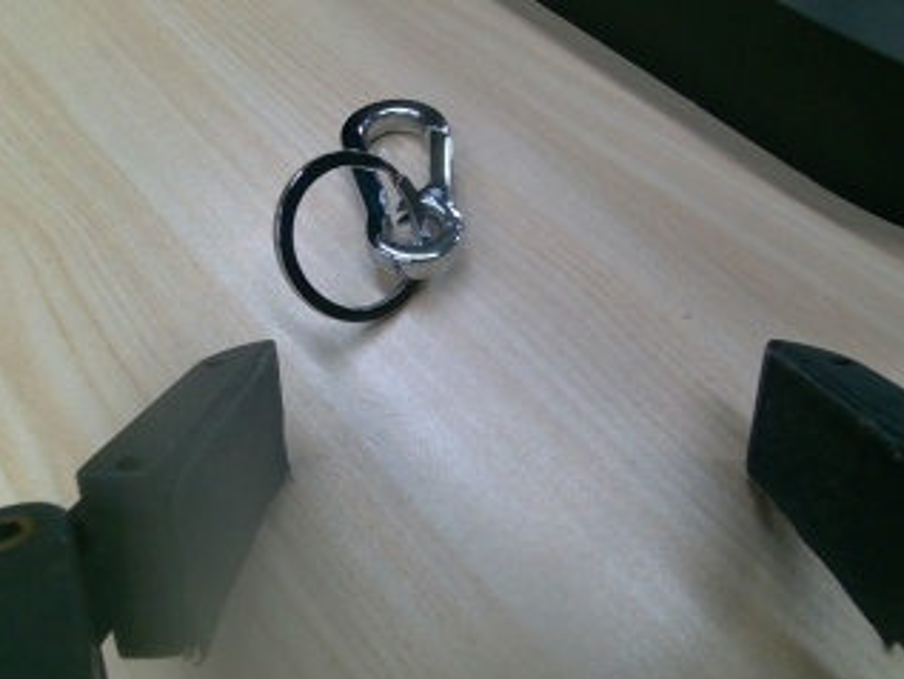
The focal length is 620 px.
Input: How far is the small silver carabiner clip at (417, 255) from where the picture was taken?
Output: The camera is separated from the small silver carabiner clip at (417, 255) by 116 millimetres.
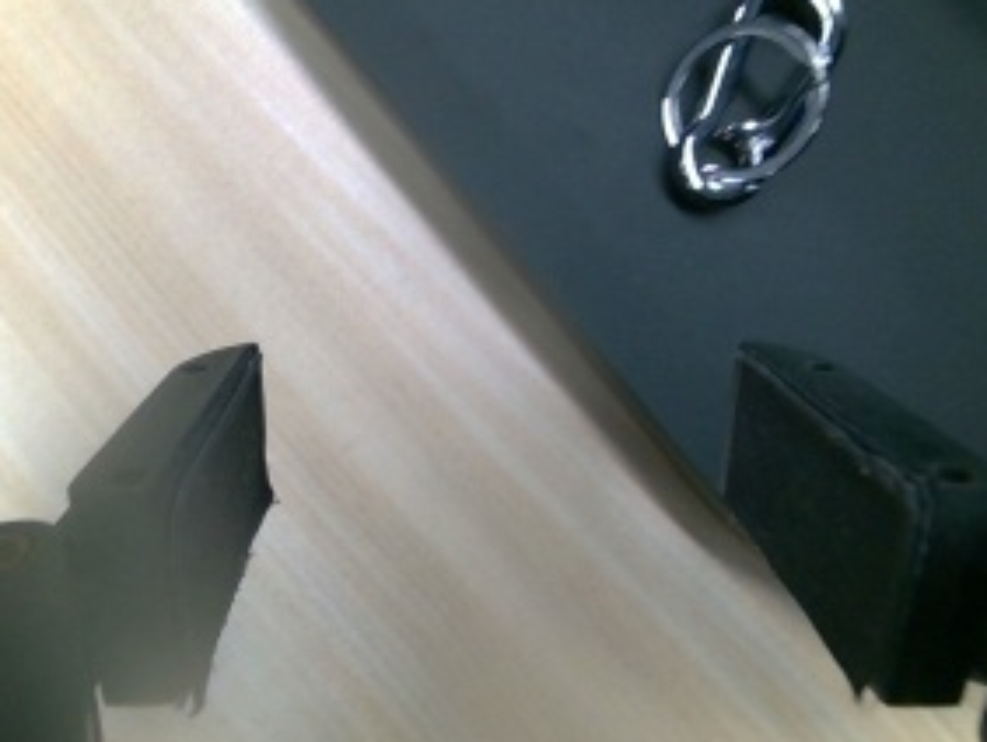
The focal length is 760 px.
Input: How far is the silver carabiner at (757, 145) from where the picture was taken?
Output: The camera is separated from the silver carabiner at (757, 145) by 155 millimetres.
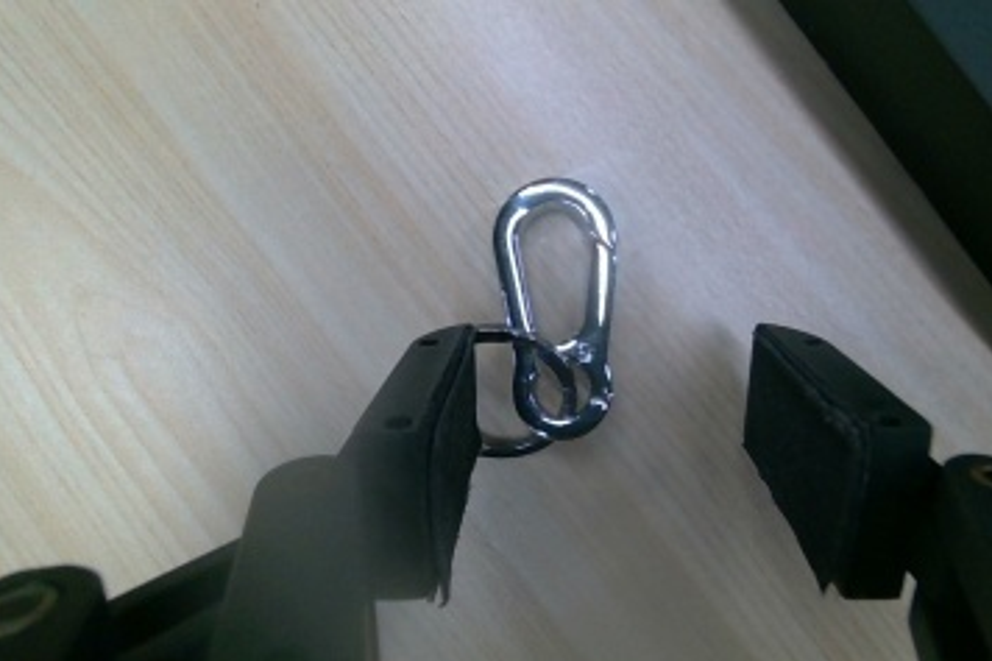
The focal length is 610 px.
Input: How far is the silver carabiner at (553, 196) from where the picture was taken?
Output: The camera is separated from the silver carabiner at (553, 196) by 117 millimetres.
